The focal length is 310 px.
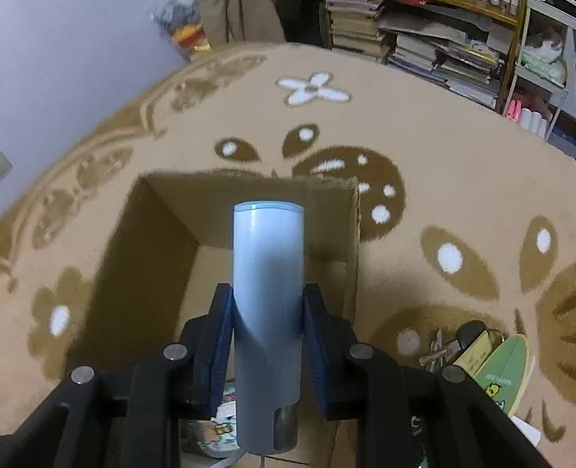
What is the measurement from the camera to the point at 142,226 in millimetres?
191

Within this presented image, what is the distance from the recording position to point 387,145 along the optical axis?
31.7cm

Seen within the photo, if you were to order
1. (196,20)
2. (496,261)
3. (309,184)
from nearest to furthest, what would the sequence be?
(309,184)
(496,261)
(196,20)

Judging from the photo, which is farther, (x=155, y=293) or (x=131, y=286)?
(x=155, y=293)

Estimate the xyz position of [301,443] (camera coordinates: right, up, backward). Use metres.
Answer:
(0.012, -0.154, -0.190)

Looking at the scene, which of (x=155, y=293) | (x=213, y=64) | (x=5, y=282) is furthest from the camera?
(x=213, y=64)

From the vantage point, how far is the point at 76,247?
298 mm

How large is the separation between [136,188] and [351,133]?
242 millimetres

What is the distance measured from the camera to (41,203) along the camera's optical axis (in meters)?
0.359

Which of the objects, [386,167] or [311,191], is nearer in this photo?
[311,191]

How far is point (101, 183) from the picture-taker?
0.352 m

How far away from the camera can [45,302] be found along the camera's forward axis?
0.262 m

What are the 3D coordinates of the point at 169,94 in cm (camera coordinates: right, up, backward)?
(-19.8, 23.5, -45.7)

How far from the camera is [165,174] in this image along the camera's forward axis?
18.5cm

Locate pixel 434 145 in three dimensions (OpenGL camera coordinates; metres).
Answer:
(0.169, 0.097, -0.314)

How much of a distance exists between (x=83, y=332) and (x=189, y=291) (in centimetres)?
11.8

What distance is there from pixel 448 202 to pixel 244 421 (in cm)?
26.3

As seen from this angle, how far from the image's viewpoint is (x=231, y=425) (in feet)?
0.586

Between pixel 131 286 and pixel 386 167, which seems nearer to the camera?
pixel 131 286

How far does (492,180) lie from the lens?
281 millimetres

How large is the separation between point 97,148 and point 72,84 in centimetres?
78.5

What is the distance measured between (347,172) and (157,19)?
3.582 ft

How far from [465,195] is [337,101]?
0.199 meters
